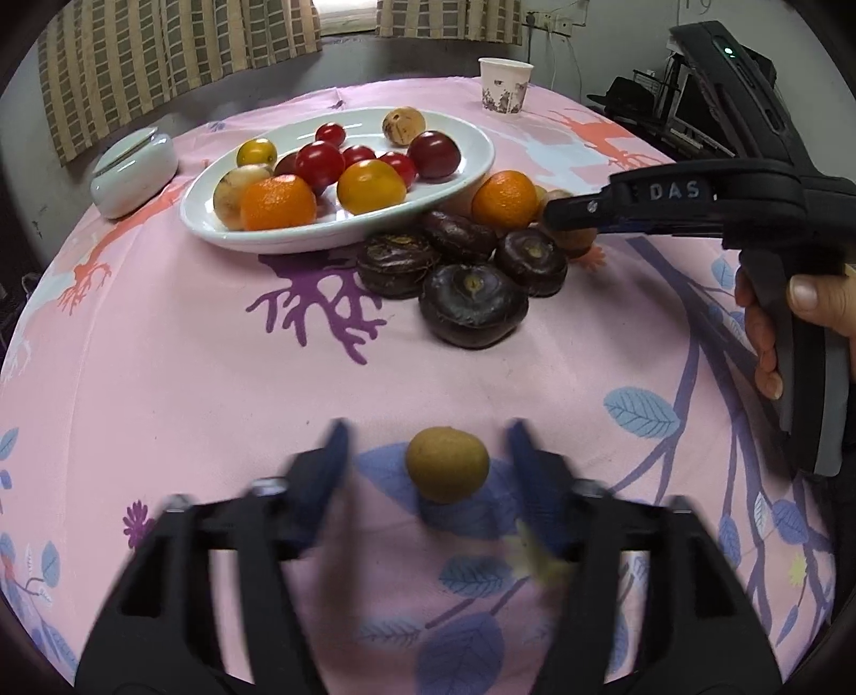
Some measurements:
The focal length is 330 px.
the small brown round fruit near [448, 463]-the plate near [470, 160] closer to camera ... The small brown round fruit.
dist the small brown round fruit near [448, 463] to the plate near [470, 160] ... 23 centimetres.
